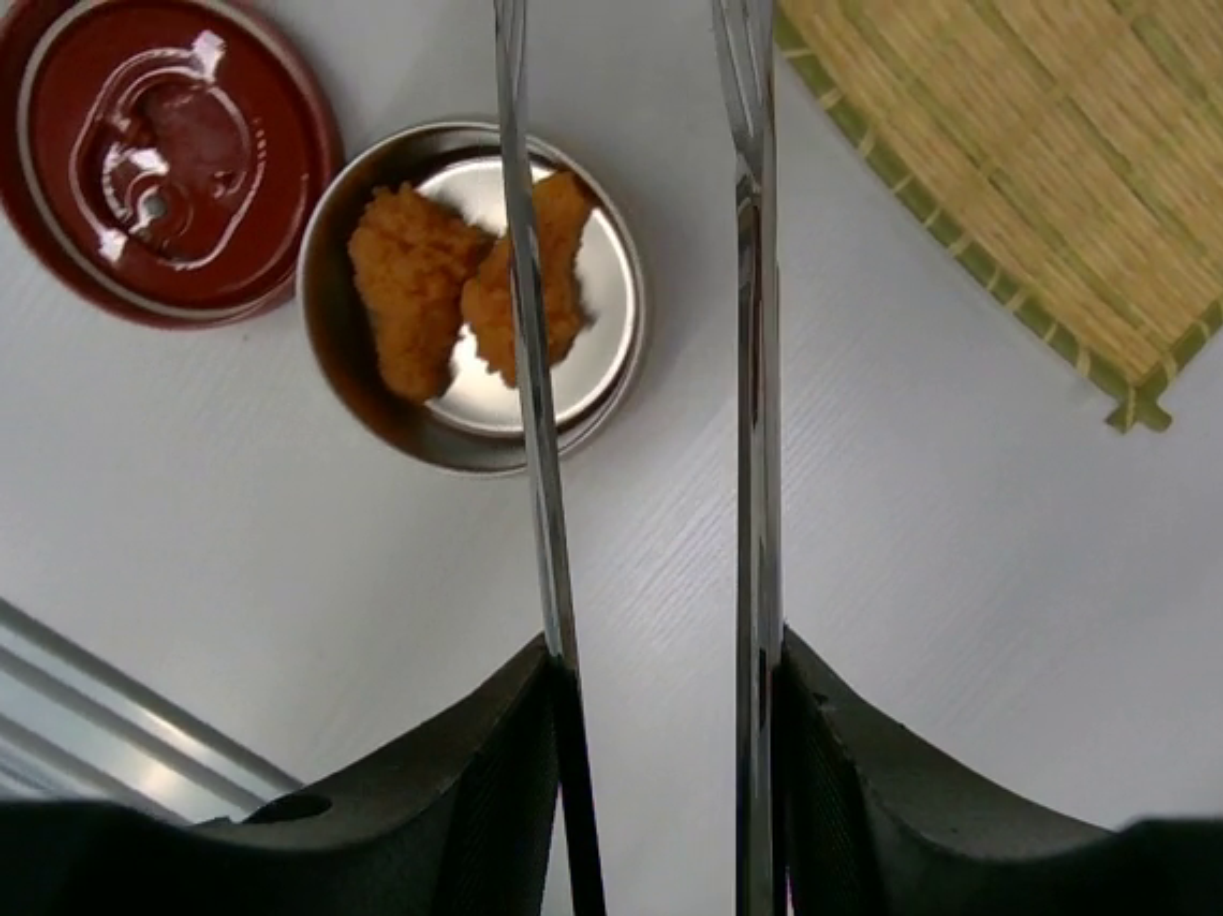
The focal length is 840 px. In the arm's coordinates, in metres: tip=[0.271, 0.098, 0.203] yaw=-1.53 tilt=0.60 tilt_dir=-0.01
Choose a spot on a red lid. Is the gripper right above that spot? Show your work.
Red lid: at (168, 170)
Where the gripper would land: (656, 444)
Error right in the image ≈ -0.173 m
Error up in the image ≈ 0.099 m
Image right, in the arm's axes = (cos(yaw), sin(yaw)) = (cos(-1.53), sin(-1.53)) = (0.041, -0.999)
Image up, in the arm's axes = (-sin(yaw), cos(yaw)) = (0.999, 0.041)
Move = error right · image right + error up · image up = -0.173 · (0.041, -0.999) + 0.099 · (0.999, 0.041) = (0.092, 0.177) m
New position = tip + move = (0.271, 0.098) + (0.092, 0.177) = (0.363, 0.275) m
Distance to move = √(0.092² + 0.177²) = 0.199 m
Lined up (within 0.02 m)? 0.199 ≥ 0.02, so no
